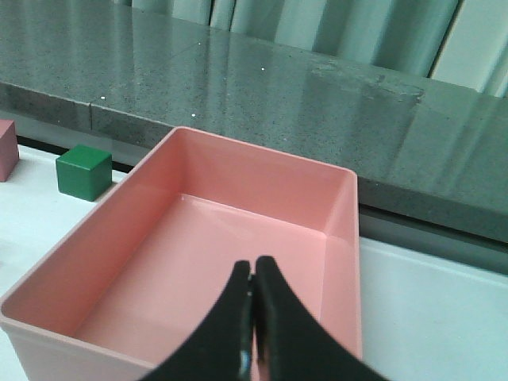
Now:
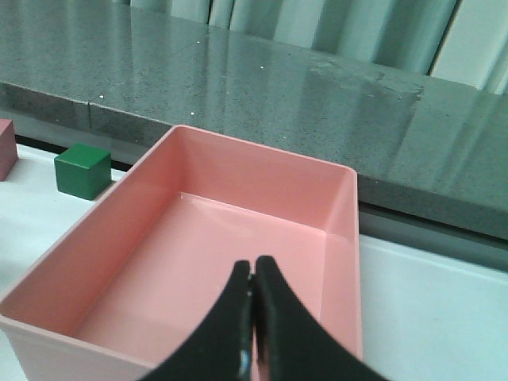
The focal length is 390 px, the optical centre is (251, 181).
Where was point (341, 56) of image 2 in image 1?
[342, 58]
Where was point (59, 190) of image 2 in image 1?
[60, 191]
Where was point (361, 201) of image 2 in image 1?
[361, 203]
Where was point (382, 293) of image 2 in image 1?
[382, 295]
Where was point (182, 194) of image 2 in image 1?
[184, 195]
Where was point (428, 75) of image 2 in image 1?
[428, 77]
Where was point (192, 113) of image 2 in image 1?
[193, 115]
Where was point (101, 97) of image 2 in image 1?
[102, 98]
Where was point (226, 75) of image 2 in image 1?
[227, 77]
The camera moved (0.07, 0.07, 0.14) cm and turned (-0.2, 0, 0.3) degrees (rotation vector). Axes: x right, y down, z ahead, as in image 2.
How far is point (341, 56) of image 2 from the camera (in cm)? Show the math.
Same point in image 1: (342, 58)
Lens distortion: small
Corrected for the turn = (342, 58) rotated by (0.2, 0, -0.3) degrees = (341, 56)
Parallax in x = 341 − 341 = 0 px, too small to triangulate
Depth ≈ 104.9 cm
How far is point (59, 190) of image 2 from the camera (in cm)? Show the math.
Same point in image 1: (60, 191)
Lens distortion: small
Corrected for the turn = (60, 191) rotated by (0.2, 0, -0.3) degrees = (60, 191)
Parallax in x = 60 − 59 = 1 px, too small to triangulate
Depth ≈ 51.6 cm
